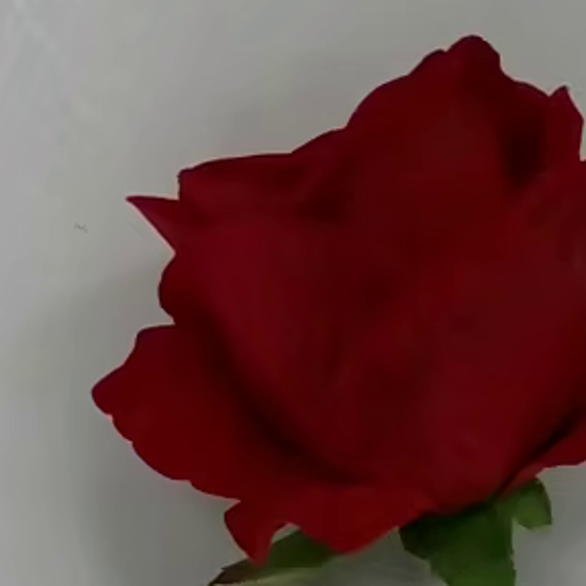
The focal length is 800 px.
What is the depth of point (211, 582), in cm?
15.5
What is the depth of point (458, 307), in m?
0.099
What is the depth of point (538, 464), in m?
0.109
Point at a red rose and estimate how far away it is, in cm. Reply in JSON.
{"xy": [435, 293], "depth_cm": 9.9}
